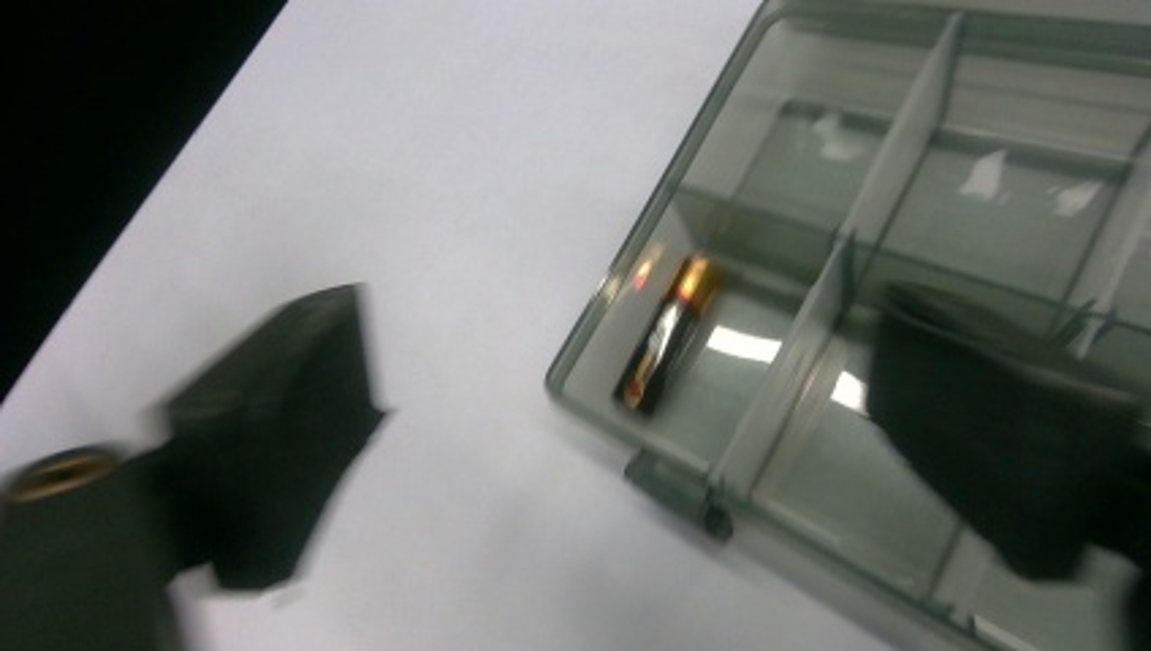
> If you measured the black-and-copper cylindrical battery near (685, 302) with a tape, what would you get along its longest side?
5.0 cm.
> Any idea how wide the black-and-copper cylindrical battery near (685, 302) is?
1.3 cm.
